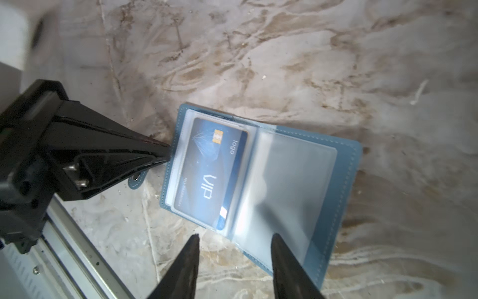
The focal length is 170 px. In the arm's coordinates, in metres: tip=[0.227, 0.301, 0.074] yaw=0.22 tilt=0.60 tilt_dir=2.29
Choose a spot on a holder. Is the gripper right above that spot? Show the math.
Holder: at (345, 168)
Spot straight below the gripper: (253, 217)
Offset right in the image: about 0.062 m
Offset up in the image: about 0.040 m
Image right, in the arm's axes = (cos(yaw), sin(yaw)) = (cos(0.22), sin(0.22)) = (0.976, 0.218)
Image up, in the arm's axes = (-sin(yaw), cos(yaw)) = (-0.218, 0.976)
Move = offset right * image right + offset up * image up = 0.062 * (0.976, 0.218) + 0.040 * (-0.218, 0.976) = (0.052, 0.053) m
Target = tip + move = (0.227, 0.301) + (0.052, 0.053) = (0.279, 0.354) m
Distance to move = sqrt(0.052^2 + 0.053^2) = 0.074 m
Lined up (within 0.02 m)? 0.074 >= 0.02, so no
